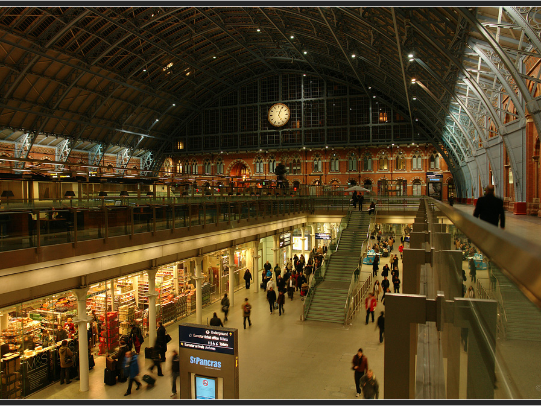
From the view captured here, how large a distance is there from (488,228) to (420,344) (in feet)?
8.93

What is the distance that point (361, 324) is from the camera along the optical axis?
1578 cm

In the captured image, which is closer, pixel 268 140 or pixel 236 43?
pixel 236 43

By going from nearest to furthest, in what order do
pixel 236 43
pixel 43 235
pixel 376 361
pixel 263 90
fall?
pixel 43 235 → pixel 376 361 → pixel 236 43 → pixel 263 90

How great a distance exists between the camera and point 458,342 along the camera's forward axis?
1.39 metres

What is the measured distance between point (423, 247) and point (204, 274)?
53.8ft

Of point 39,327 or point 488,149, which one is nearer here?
point 39,327

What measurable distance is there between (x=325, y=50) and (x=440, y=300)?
41.2 metres

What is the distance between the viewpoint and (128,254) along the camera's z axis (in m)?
11.2

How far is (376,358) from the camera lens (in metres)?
12.2

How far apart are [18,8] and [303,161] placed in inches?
1334

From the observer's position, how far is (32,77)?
32.9 metres

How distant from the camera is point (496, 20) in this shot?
58.7 ft

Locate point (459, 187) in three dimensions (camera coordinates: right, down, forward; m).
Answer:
(21.35, -1.77, 44.37)

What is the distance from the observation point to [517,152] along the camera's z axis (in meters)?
19.8

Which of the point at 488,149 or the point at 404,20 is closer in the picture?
the point at 404,20

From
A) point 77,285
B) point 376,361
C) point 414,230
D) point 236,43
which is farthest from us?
point 236,43

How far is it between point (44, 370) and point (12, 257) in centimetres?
461

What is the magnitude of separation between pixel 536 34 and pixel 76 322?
1667 cm

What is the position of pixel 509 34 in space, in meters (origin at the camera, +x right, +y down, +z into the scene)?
(11.50, -8.11, 19.00)

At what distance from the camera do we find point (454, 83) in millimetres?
24483

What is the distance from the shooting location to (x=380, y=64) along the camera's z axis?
30958 mm

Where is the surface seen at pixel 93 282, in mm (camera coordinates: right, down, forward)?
(-4841, 2156, 10517)
